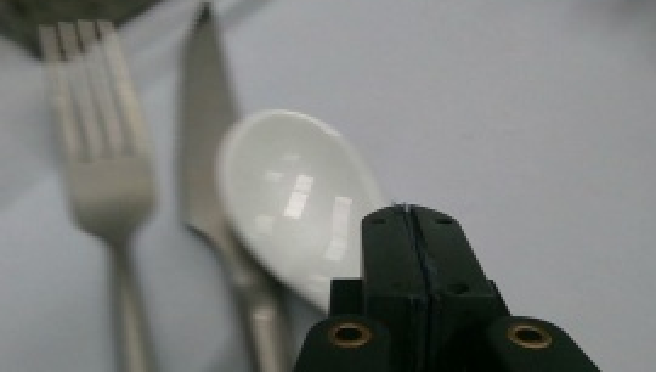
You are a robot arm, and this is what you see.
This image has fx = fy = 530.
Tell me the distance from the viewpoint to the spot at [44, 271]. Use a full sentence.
Measured from the camera, the spot at [44, 271] is 142 mm away.
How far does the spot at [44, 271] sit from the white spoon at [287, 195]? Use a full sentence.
From the white spoon at [287, 195] to the spot at [44, 271] it is 67 mm.
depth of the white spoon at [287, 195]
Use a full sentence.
The camera is separated from the white spoon at [287, 195] by 144 mm.
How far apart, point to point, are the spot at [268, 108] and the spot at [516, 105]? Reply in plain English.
Straight-line distance, the spot at [268, 108] to the spot at [516, 105]: 94 mm.
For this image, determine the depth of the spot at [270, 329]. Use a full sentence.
From the look of it, the spot at [270, 329] is 132 mm from the camera.
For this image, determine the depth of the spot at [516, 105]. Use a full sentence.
The distance from the camera to the spot at [516, 105] is 201 mm.
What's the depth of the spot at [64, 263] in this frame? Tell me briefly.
The depth of the spot at [64, 263] is 143 mm.
